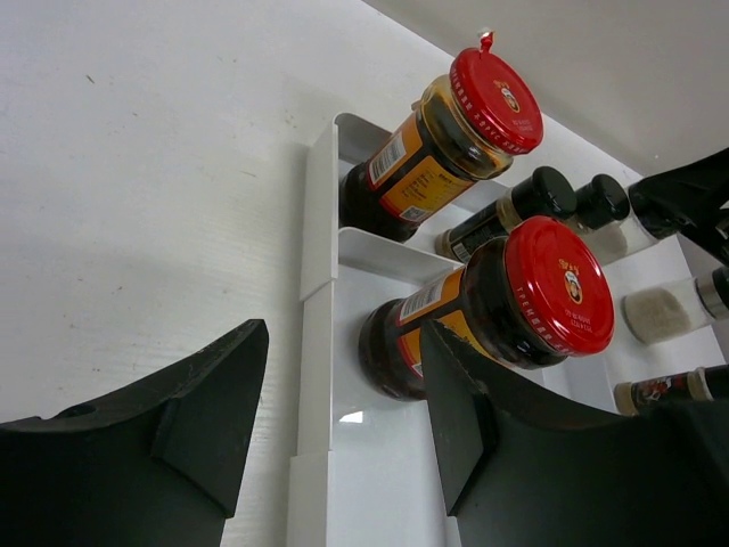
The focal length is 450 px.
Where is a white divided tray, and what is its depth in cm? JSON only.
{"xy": [366, 484], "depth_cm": 25.5}
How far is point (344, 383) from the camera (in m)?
0.272
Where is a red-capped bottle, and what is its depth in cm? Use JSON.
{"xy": [530, 301], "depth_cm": 18.1}
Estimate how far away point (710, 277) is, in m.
0.449
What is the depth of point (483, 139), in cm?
23.1
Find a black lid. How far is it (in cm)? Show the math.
Location: (548, 194)
Endpoints: (512, 193), (574, 193)
Span in the image = 574 − 512 = 62 px
True span ≈ 4.3 cm
Depth = focal length × true span / span in the image = 450 × 4.3 / 62 = 31.2 cm
